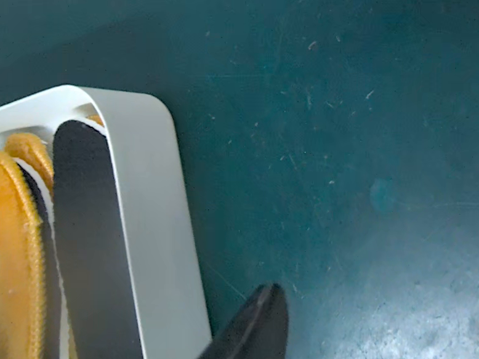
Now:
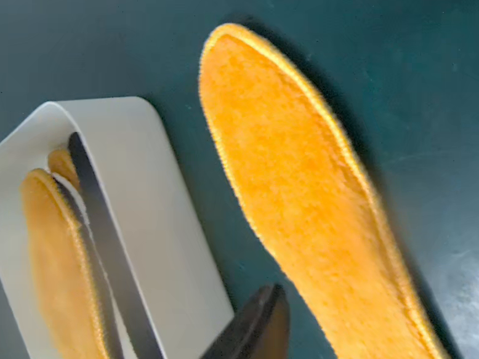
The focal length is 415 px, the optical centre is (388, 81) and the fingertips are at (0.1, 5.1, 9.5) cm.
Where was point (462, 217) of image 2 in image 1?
out of view
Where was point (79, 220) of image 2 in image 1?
[41, 216]
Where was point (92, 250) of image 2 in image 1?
[49, 252]
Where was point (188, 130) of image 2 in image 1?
[194, 141]
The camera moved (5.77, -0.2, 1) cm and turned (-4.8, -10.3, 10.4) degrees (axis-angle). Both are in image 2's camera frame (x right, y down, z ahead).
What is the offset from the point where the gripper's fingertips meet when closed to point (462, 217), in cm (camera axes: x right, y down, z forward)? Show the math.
In image 1: out of view, so can't triangulate
Depth: about 15.4 cm
Right of the camera: about 2.7 cm
Down from the camera: about 4.7 cm
From the fingertips = (right, down, depth) - fingertips = (2.7, 4.7, 15.4) - (0.1, 5.1, 9.5) = (2.6, -0.4, 5.9) cm
Between the fingers? no
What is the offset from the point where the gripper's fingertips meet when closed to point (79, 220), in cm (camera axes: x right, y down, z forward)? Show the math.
In image 1: (41, 216)
Lens distortion: small
Without the rotation = (41, 216) rotated by (4.8, 10.3, -10.4) degrees = (181, 211)
Shift in x = 181 - 79 = 102 px
Pixels from centre = 181 - 388 = -207 px
Depth = (focal length * move right - pixels from centre * move ahead) / shift = (415 * 5.77 - (-207) * 1) / 102 = (2394.55 - (-207)) / 102 = 2601.55 / 102 = 25.5 cm
Right of the camera: about -19.1 cm
Down from the camera: about 8.0 cm
From the fingertips = (right, down, depth) - fingertips = (-19.1, 8.0, 25.5) - (0.1, 5.1, 9.5) = (-19.2, 2.9, 16.0) cm
Between the fingers? no
